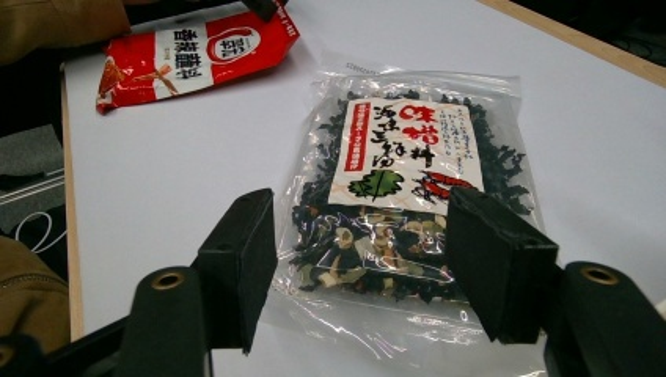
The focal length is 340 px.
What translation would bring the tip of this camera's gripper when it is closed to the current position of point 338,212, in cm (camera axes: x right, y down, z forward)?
(-0.5, 0.6, 9.9)

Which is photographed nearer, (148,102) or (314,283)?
(314,283)

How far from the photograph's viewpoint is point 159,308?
5.9 cm

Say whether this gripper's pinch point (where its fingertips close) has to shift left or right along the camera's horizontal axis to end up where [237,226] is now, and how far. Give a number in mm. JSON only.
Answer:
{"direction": "left", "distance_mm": 31}

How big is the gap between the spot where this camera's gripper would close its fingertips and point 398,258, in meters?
0.090

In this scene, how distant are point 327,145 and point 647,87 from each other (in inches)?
12.27

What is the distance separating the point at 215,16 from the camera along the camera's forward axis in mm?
452

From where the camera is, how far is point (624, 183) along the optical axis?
248 millimetres

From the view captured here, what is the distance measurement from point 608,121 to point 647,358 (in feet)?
1.053

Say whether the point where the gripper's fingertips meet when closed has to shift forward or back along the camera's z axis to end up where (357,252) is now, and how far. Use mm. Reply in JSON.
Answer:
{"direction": "forward", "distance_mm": 84}

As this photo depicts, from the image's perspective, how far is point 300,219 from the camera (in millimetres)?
217

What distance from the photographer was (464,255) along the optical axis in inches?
3.48

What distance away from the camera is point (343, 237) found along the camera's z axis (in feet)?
0.660

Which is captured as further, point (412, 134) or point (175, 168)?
point (175, 168)

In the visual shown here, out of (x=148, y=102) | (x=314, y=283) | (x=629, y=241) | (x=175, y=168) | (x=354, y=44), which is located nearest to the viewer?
(x=314, y=283)

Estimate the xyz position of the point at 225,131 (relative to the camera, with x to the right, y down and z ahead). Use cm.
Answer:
(-9.6, -5.3, 30.7)

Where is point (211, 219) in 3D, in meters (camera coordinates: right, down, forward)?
(-0.087, 0.021, 0.247)

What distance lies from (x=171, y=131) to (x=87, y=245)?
121 mm

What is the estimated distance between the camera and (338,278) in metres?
0.190

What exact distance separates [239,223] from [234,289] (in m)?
0.016

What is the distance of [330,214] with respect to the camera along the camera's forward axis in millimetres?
212

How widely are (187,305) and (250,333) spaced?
0.021 metres

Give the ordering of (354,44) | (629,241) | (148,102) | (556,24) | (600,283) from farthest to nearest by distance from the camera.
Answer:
1. (556,24)
2. (354,44)
3. (148,102)
4. (629,241)
5. (600,283)

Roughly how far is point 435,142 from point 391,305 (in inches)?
4.97

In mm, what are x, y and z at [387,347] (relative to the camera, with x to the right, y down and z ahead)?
(29, 82, 176)

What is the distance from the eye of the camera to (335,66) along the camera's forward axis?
353 mm

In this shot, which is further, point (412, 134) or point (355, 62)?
point (355, 62)
